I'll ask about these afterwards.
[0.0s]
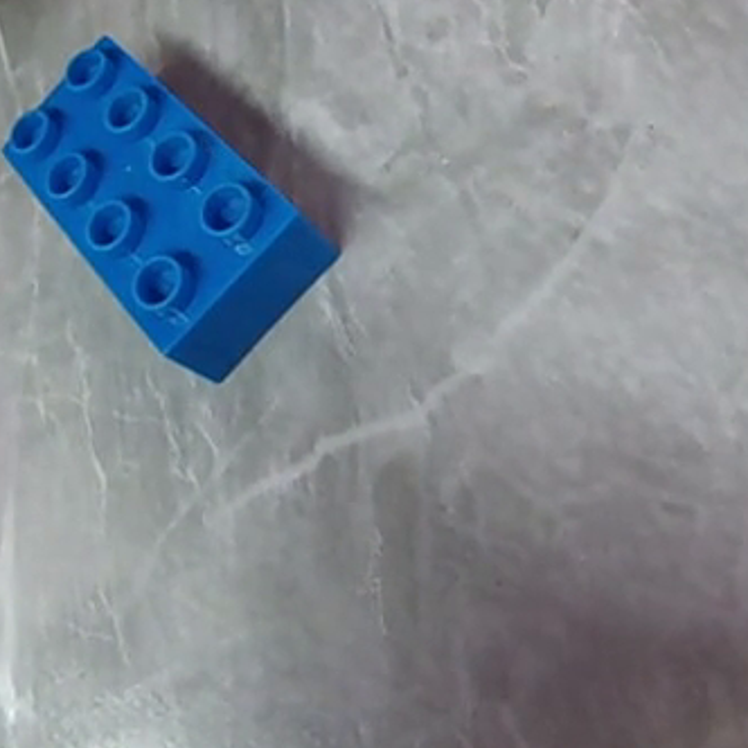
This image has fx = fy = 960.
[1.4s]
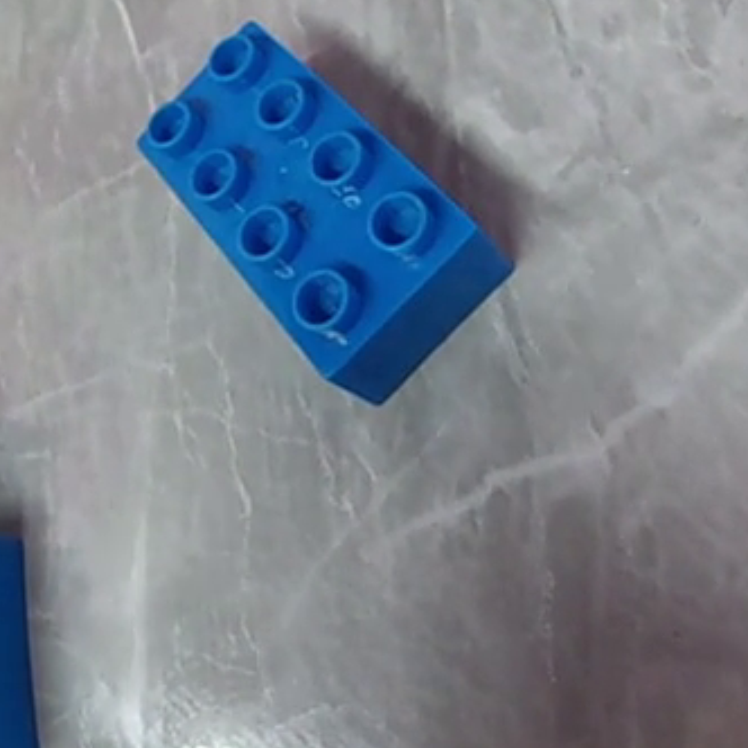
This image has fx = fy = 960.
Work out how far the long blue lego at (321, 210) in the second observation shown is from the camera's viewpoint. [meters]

Around 0.148 metres.

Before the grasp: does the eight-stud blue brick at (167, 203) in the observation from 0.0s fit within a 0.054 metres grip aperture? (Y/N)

Y

